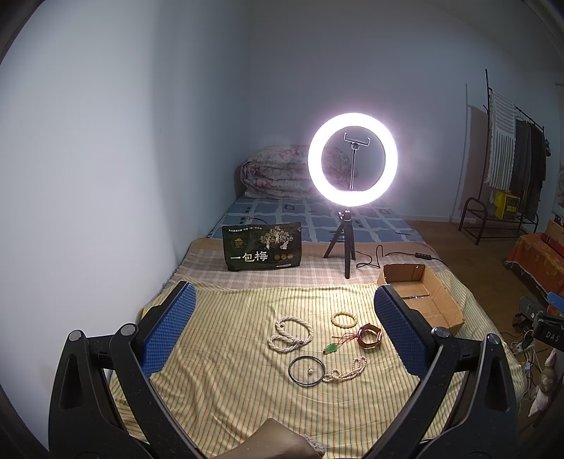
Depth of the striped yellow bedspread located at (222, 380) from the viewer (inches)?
Roughly 12.7 inches.
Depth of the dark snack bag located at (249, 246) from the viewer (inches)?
Roughly 25.4 inches.
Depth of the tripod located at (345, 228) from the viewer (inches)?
Roughly 25.1 inches.
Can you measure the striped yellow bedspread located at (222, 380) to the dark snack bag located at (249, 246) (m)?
Roughly 0.395 metres.
